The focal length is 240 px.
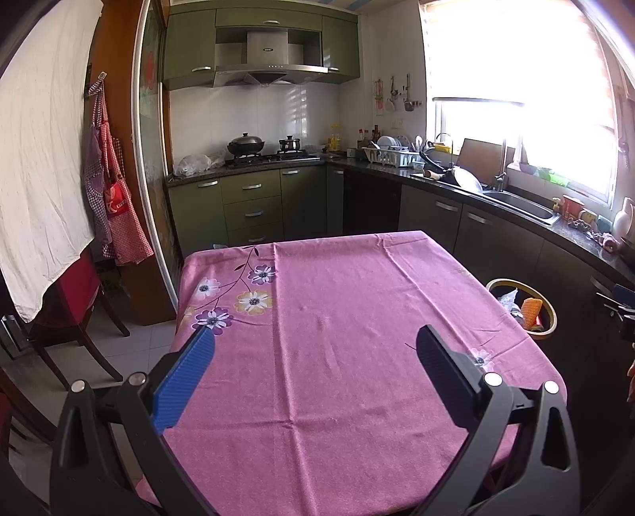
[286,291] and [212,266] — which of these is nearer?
[286,291]

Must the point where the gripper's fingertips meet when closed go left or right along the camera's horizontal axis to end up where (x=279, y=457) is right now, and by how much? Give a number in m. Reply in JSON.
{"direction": "left", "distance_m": 0.035}

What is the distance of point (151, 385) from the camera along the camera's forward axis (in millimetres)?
63

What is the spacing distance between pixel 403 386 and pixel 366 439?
0.087 meters

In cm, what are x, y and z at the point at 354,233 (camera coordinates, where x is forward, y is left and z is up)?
(178.0, -29.3, 20.2)

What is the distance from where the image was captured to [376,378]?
279 millimetres

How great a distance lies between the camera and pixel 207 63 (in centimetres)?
128.3

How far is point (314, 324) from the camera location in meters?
0.371

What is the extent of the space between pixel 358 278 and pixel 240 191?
150.4 centimetres

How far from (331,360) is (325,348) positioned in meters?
0.024

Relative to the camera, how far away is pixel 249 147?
178.8cm

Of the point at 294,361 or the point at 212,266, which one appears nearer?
the point at 294,361

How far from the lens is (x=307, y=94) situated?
80.03 inches

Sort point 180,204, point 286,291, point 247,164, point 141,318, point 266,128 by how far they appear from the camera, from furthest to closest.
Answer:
point 266,128 → point 247,164 → point 180,204 → point 141,318 → point 286,291

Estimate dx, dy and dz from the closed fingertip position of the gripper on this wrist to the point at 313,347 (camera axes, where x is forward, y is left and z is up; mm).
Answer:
(199, 1, -88)

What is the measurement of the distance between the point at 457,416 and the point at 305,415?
0.219m

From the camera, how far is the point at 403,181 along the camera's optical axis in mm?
1190

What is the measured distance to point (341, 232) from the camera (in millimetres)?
1960

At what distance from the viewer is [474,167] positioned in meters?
1.181

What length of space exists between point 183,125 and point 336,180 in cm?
147.0

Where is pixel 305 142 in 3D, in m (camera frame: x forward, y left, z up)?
(2.250, 0.094, 1.181)

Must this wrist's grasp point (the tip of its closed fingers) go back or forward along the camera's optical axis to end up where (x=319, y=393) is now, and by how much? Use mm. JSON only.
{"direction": "forward", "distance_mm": 131}

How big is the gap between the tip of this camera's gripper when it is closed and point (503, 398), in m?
0.101

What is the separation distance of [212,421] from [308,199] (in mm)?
1904

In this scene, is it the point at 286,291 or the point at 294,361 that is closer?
the point at 294,361

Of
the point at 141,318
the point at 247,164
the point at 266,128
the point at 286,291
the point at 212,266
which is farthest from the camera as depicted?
the point at 266,128

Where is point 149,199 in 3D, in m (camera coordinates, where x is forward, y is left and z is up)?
(1.062, 0.889, 0.330)
